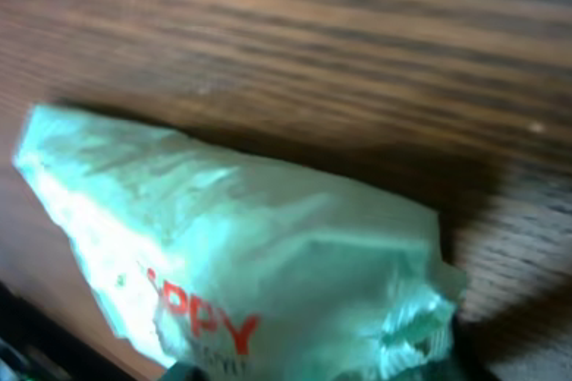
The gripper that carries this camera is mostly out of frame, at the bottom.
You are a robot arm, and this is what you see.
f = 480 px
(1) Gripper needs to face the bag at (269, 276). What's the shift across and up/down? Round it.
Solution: For a straight-on approach to the bag at (269, 276), shift the end effector 1 cm left and 3 cm up.
